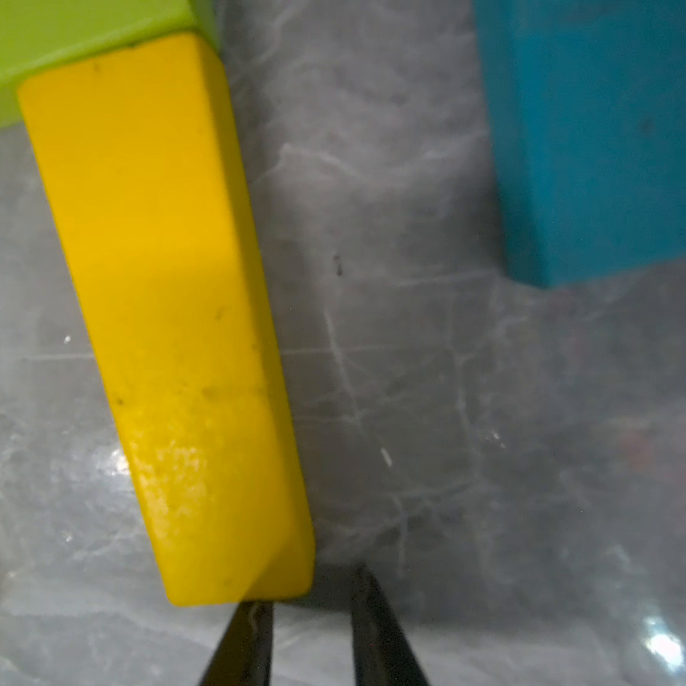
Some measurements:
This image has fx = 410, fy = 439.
how much do we translate the arm in the plane perpendicular to the gripper's axis to target the yellow leg bar near <163, 333>

left: 0.023 m, up: 0.060 m

How far is the blue block near <618, 140> laterally from where the fingertips are?

right: 0.043 m

